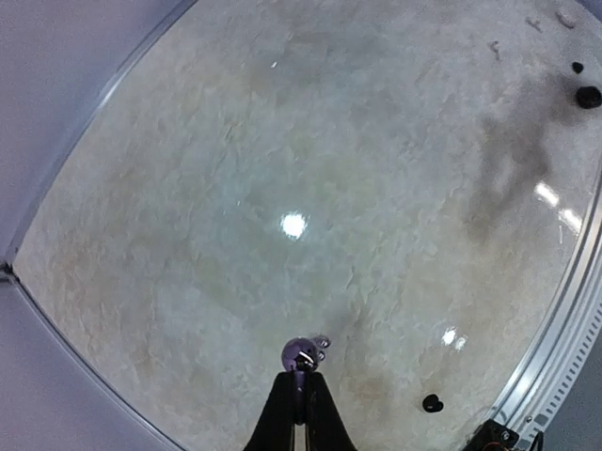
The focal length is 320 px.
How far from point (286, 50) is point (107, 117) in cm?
28.3

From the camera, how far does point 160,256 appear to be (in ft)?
1.221

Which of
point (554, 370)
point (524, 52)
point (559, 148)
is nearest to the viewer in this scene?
point (554, 370)

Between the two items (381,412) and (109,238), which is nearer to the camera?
(381,412)

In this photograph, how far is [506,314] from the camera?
33.7 centimetres

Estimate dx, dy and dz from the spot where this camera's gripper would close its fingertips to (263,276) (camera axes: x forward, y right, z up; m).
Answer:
(0.269, -0.040, -0.011)

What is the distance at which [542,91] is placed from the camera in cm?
37.8

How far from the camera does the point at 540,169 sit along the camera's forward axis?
36.1 centimetres

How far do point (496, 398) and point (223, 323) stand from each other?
0.367m

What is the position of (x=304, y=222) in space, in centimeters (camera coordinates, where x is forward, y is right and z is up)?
(36.9, 0.7, -0.1)

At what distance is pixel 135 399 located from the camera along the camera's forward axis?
0.346 meters

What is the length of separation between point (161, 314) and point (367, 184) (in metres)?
0.297

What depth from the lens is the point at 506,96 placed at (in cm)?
37.9

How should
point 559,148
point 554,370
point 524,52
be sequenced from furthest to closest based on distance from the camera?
point 524,52 → point 559,148 → point 554,370

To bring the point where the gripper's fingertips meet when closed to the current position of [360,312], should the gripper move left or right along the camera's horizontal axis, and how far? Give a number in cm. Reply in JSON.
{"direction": "right", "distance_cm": 7.1}

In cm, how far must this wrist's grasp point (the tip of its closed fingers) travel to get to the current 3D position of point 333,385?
28.5

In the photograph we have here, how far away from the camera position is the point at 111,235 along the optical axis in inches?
14.97

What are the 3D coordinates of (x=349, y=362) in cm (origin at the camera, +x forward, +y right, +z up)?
(34.2, 5.9, -16.2)

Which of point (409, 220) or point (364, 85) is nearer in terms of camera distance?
point (409, 220)

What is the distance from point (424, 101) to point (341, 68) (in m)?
0.120

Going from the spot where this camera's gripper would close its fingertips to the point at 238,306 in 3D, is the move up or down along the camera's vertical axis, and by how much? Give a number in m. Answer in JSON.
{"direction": "down", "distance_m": 0.047}

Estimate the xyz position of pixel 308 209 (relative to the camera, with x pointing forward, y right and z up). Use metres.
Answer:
(0.371, 0.012, 0.014)

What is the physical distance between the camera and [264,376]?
1.130 ft

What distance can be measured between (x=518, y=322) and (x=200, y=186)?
44.5cm

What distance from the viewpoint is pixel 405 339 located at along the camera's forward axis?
342mm

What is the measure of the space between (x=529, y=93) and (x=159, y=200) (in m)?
0.560
